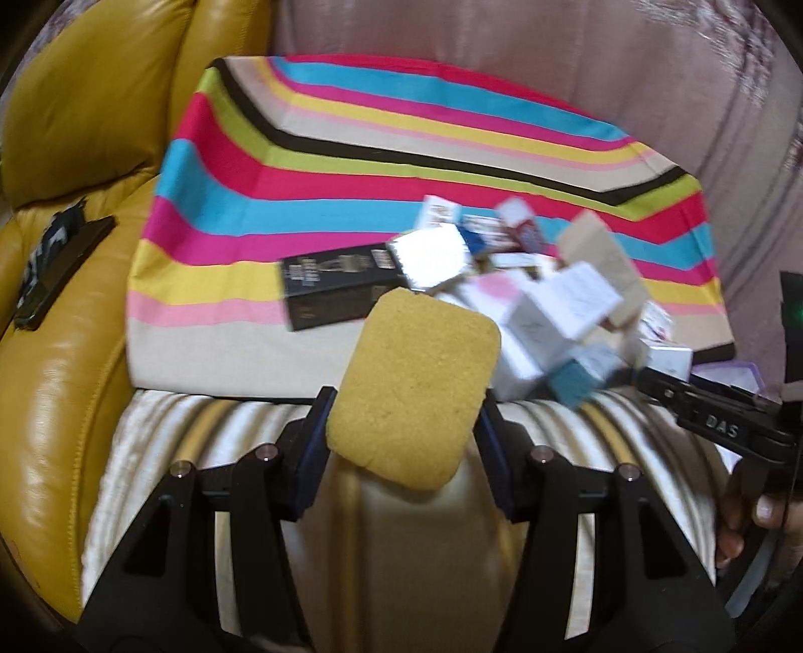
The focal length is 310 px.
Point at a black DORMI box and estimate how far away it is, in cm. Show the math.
Pixel: (330, 287)
Opposite edges: (285, 295), (401, 273)
Apparent size = sqrt((401 - 285)^2 + (295 - 273)^2) = 118 px
Actual size ≈ 7.8 cm
Depth = focal length * actual size / apparent size = 310 * 7.8 / 118 = 20.5 cm
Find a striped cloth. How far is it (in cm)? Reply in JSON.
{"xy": [294, 155], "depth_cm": 35.3}
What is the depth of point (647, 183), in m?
0.46
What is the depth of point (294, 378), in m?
0.19
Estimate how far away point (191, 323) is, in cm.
19.7
